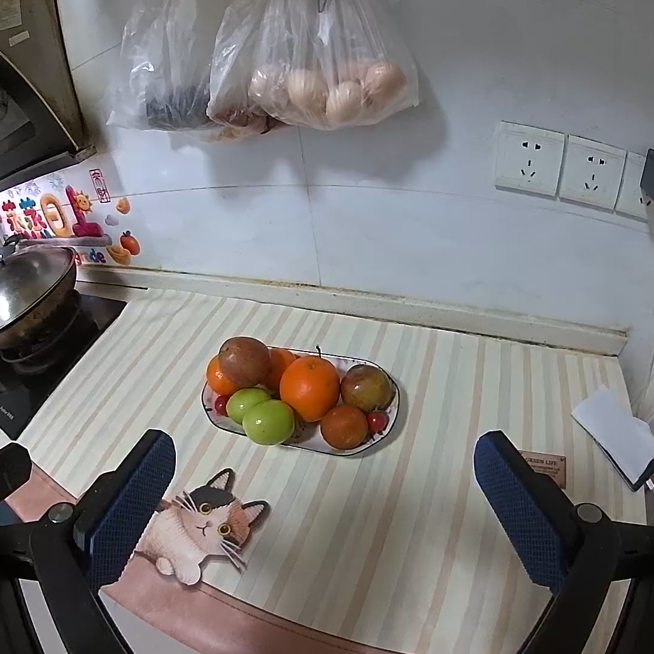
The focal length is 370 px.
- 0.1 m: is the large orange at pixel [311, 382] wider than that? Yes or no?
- no
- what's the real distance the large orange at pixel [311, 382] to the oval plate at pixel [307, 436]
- 0.078 m
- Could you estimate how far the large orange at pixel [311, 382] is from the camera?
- 0.452 m
